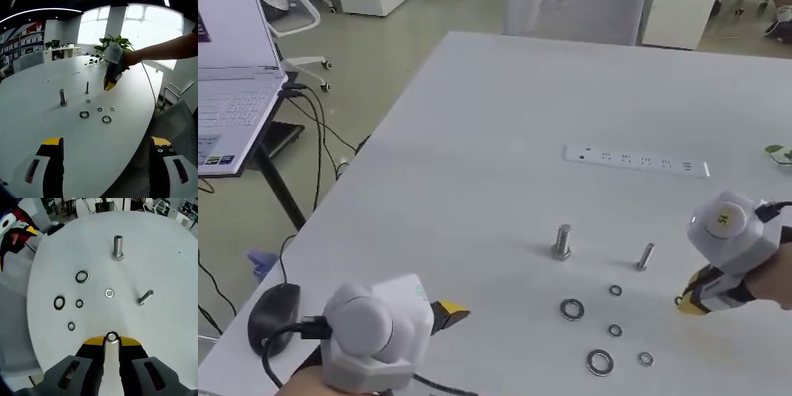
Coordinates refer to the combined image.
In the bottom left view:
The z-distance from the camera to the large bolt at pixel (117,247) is 17.0 centimeters.
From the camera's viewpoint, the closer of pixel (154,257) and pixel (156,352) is pixel (156,352).
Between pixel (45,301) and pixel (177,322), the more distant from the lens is pixel (45,301).
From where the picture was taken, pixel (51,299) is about 20.0 centimeters away.
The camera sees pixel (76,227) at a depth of 30.7 centimeters.
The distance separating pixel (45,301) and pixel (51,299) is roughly 2.3 centimeters.
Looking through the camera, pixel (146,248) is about 21.1 centimeters away.
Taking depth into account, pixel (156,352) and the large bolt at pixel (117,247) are 24.3 centimeters apart.
